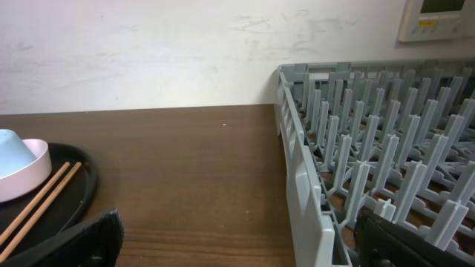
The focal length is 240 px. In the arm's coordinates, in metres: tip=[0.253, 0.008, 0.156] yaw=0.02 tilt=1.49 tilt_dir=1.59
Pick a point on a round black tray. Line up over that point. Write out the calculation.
Round black tray: at (67, 210)
Going straight down, the gripper lands: below the image
Gap right in the image: about -0.246 m
Gap up in the image: about 0.169 m
Image right, in the arm's axes = (cos(yaw), sin(yaw)) = (cos(0.02), sin(0.02)) = (1.000, 0.020)
Image up, in the arm's axes = (-sin(yaw), cos(yaw)) = (-0.020, 1.000)
Move = gap right * image right + gap up * image up = -0.246 * (1.000, 0.020) + 0.169 * (-0.020, 1.000) = (-0.249, 0.164) m
Goal = tip + move = (0.253, 0.008) + (-0.249, 0.164) = (0.004, 0.172) m
Distance to move = sqrt((-0.249)^2 + 0.164^2) = 0.298 m
Already lined up (within 0.02 m)? 0.298 >= 0.02, so no
